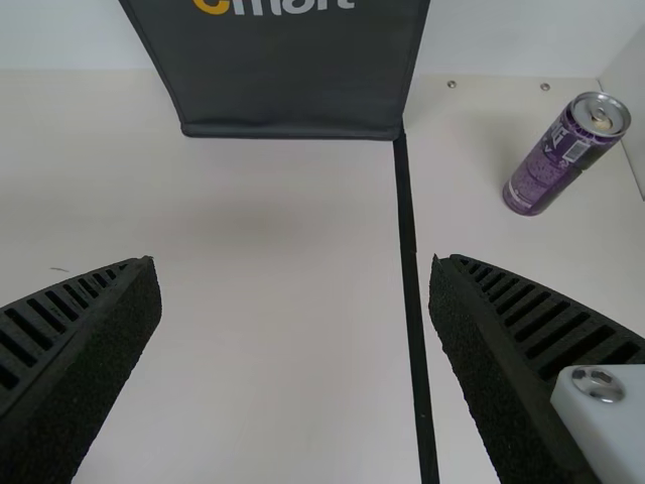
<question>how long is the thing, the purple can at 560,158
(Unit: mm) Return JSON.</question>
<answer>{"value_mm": 156}</answer>
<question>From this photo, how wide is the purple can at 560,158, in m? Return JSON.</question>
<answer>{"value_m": 0.054}</answer>
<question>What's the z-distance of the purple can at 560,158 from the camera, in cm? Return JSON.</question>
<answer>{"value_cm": 39.6}</answer>
